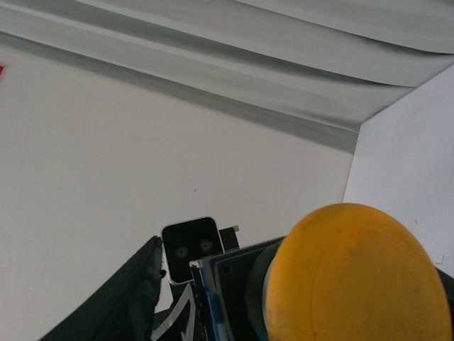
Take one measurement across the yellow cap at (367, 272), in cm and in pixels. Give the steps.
Physical size ~ 3.8 cm
Edge pixels: (271, 272), (436, 272)
Apparent size = 436 - 271 = 165 px
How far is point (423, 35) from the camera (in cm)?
42.9
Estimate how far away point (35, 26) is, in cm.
65.8
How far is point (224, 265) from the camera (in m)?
0.10
